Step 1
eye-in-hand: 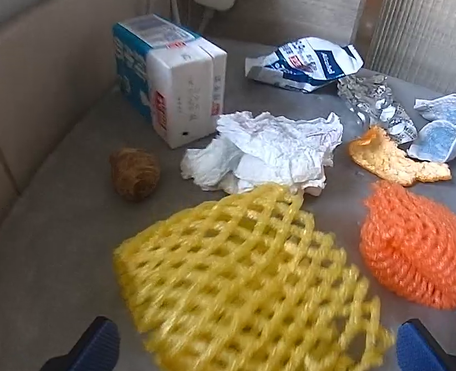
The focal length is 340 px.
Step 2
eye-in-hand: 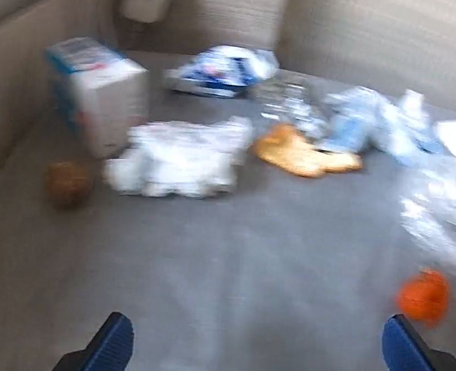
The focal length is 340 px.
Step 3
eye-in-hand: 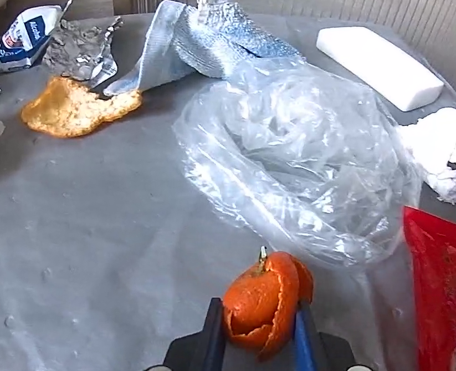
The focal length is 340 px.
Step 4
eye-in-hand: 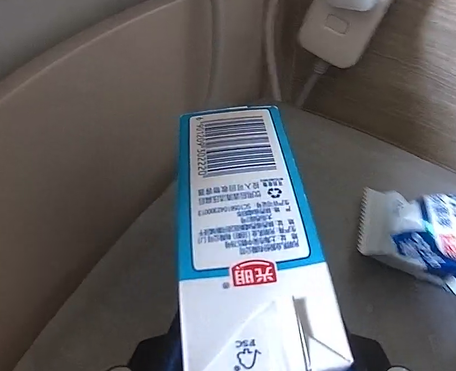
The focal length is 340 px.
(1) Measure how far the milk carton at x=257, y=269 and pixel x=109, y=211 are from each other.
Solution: 10.8 centimetres
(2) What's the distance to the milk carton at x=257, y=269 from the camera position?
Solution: 9.0 centimetres
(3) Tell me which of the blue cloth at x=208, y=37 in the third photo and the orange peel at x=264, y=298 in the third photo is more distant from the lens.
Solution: the blue cloth
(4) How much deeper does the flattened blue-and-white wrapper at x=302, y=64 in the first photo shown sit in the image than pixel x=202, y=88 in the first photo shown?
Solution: 6.9 centimetres
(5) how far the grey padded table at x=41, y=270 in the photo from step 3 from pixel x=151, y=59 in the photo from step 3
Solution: 12.9 centimetres
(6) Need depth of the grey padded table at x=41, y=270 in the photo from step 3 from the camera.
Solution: 13.3 centimetres
